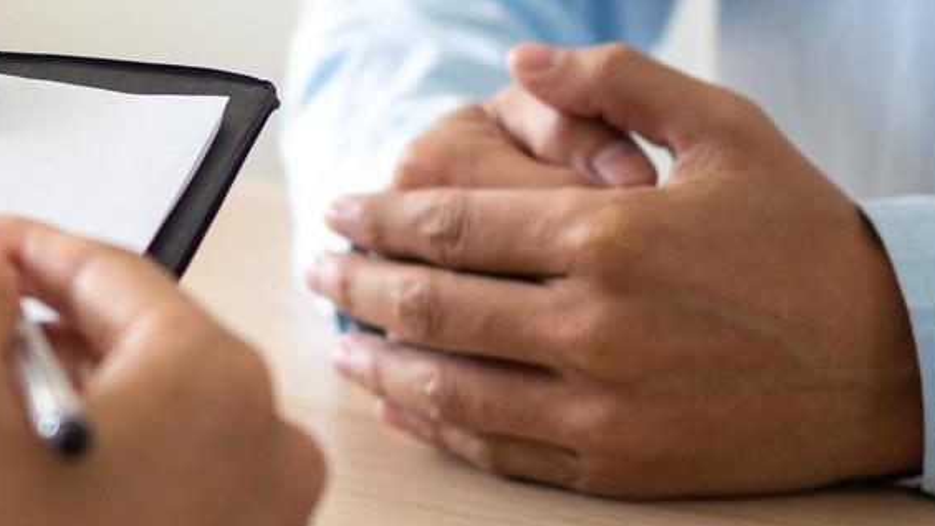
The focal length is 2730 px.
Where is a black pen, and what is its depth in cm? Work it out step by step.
Pixel: (48, 392)
Edge pixels: (17, 311), (75, 457)
Apparent size = sqrt((75 - 17)^2 + (457 - 311)^2) = 157 px
True size: about 3.0 cm
Depth = focal length * true size / apparent size = 2730 * 3.0 / 157 = 52.2 cm
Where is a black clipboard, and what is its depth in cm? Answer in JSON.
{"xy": [52, 68], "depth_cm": 65.1}
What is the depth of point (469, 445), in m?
0.792
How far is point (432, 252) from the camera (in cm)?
81.1
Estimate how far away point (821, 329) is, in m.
0.775
